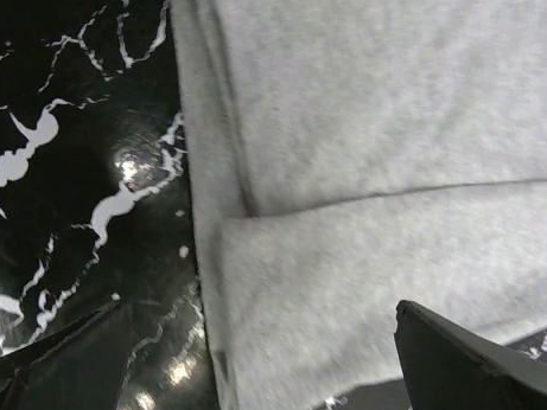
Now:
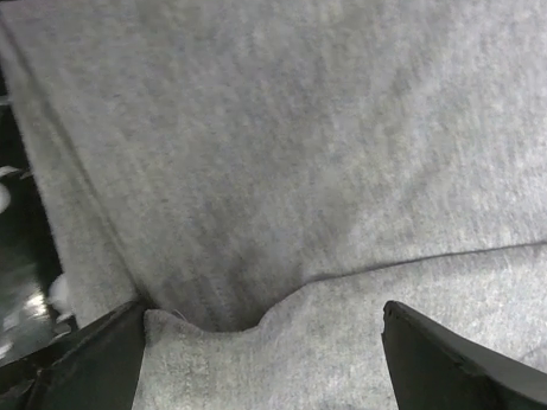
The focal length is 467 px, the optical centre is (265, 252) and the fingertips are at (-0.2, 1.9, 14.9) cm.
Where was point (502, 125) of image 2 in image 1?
[503, 82]
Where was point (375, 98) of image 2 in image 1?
[422, 49]
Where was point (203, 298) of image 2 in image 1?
[293, 200]
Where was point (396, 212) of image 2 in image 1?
[431, 144]
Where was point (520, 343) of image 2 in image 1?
[512, 272]
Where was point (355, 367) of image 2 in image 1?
[396, 279]
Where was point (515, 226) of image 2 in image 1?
[512, 166]
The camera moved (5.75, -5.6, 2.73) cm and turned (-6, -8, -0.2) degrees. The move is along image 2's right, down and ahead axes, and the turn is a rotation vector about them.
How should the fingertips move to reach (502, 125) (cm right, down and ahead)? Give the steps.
In image 1: (503, 82)
Lens distortion: small
Without the rotation = (503, 82) rotated by (6, 8, 0.2) degrees = (607, 7)
Parallax in y = 7 − 125 = -118 px
Pixels from centre = 7 − 252 = -245 px
Depth = (focal length × move down − pixels from centre × move ahead) ÷ parallax = (467 × (-5.6) − (-245) × 2.73) ÷ (-118) = (-2615.2 − (-668.85)) ÷ (-118) = -1946.35 ÷ (-118) = 16.5 cm
Right of the camera ≈ 8.5 cm
Down from the camera ≈ -4.6 cm
Offset = (right, down, depth) − fingertips = (8.5, -4.6, 16.5) − (-0.2, 1.9, 14.9) = (8.7, -6.5, 1.6) cm
If I closed now, would that point be between the fingertips? no
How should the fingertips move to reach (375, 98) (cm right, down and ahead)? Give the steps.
In image 1: (422, 49)
Lens distortion: small
Without the rotation = (422, 49) rotated by (6, 8, 0.2) degrees = (511, -27)
Parallax in x = 511 − 375 = 136 px
Pixels from centre = 511 − 265 = 246 px
Depth = (focal length × move right − pixels from centre × move ahead) ÷ parallax = (467 × 5.75 − 246 × 2.73) ÷ 136 = (2685.25 − 671.58) ÷ 136 = 2013.67 ÷ 136 = 14.8 cm
Right of the camera = (x − centre x) × depth ÷ focal length = (375 − 265) × 14.8 ÷ 467 = 3.5 cm
Down from the camera = (y − centre y) × depth ÷ focal length = (98 − 252) × 14.8 ÷ 467 = -4.9 cm
Offset = (right, down, depth) − fingertips = (3.5, -4.9, 14.8) − (-0.2, 1.9, 14.9) = (3.7, -6.8, -0.1) cm
If I closed now, would that point be between the fingertips? no
